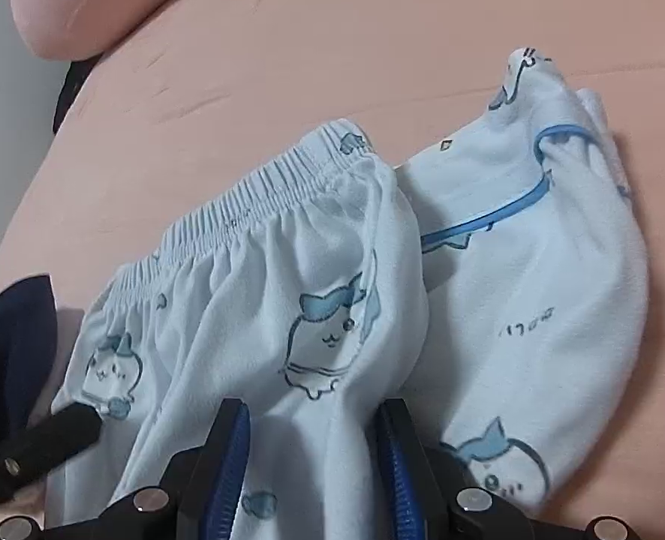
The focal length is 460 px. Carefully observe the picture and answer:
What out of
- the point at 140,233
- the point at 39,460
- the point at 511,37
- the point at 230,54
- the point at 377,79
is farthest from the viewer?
the point at 230,54

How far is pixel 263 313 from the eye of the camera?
0.453ft

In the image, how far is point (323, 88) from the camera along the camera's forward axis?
0.22 metres

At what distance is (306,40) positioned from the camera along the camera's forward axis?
0.27 metres

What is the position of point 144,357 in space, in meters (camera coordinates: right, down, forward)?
(-0.068, 0.031, 0.153)

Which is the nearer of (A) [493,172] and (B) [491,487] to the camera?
(B) [491,487]

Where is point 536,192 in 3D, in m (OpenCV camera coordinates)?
(0.055, -0.021, 0.114)

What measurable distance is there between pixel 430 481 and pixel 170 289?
0.374ft

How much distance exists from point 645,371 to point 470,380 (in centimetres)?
4.4

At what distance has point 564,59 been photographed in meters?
0.13

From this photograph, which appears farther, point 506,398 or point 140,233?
point 140,233

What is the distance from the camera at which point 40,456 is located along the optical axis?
4.81 inches

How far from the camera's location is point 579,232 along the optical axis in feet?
0.33

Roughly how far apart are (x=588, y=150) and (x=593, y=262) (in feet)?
0.11

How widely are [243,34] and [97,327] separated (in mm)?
293

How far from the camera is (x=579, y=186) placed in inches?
4.08

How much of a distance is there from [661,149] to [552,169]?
0.03 metres

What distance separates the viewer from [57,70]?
4.921ft

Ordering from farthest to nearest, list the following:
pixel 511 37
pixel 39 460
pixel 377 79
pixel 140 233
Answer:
pixel 140 233, pixel 377 79, pixel 511 37, pixel 39 460

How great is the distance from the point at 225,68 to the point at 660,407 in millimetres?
361

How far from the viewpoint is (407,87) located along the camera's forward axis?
0.18m

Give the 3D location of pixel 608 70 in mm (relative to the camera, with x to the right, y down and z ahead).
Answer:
(90, -65, 119)

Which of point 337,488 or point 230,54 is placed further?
point 230,54
